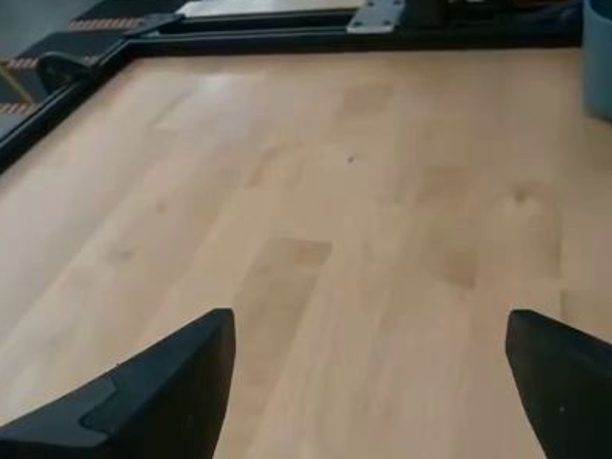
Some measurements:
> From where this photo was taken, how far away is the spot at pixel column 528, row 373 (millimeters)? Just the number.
94
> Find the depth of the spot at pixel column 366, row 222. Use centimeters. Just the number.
34.7
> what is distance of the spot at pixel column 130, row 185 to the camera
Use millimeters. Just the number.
437
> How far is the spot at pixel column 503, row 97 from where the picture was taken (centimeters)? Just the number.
43.2
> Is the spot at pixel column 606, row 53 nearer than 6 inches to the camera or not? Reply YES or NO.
NO.
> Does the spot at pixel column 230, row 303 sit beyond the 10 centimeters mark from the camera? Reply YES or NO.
YES.
